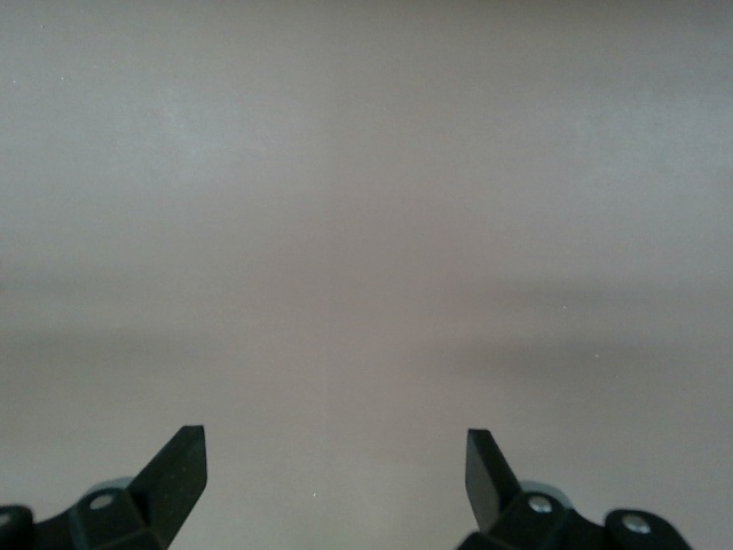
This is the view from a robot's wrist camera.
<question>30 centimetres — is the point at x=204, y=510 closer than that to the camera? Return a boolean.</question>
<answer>false</answer>
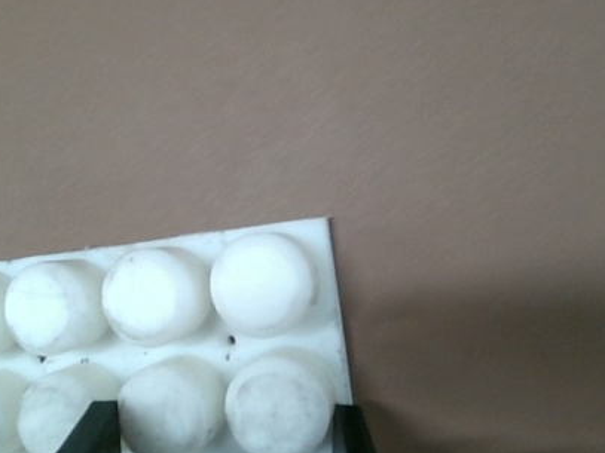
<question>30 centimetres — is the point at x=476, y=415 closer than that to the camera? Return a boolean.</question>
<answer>true</answer>
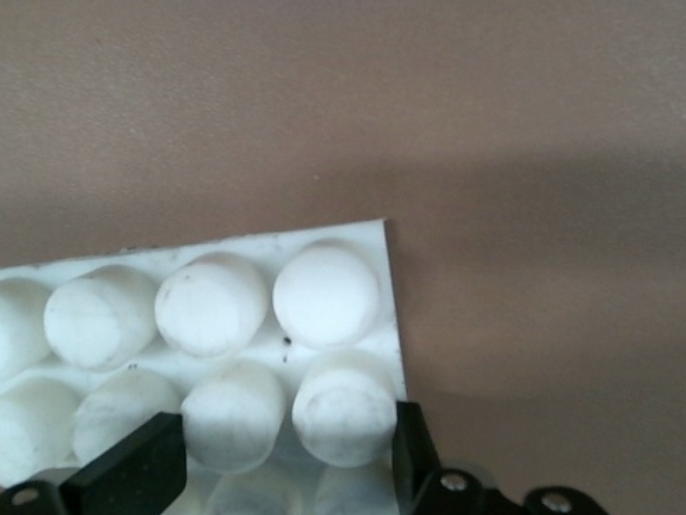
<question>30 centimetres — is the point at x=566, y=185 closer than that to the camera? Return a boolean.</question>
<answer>true</answer>
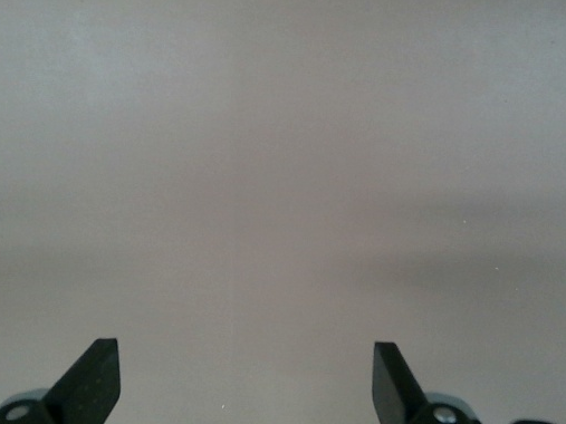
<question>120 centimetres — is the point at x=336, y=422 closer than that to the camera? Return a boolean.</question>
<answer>true</answer>
